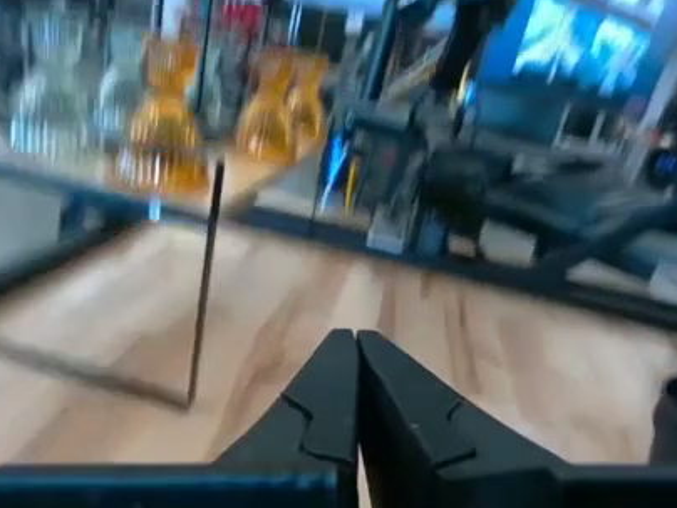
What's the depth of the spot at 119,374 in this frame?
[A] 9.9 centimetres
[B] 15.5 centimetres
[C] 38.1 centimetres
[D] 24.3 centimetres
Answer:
C
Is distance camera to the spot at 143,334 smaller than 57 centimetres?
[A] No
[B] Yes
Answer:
B
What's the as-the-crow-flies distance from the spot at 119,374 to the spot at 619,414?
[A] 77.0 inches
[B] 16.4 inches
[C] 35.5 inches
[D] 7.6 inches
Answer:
B
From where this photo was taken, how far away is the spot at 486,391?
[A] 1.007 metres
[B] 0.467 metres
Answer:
B
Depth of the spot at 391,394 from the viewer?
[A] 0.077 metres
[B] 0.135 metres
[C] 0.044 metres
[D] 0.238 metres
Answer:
A
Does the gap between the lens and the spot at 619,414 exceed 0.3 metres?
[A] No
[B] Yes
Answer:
B
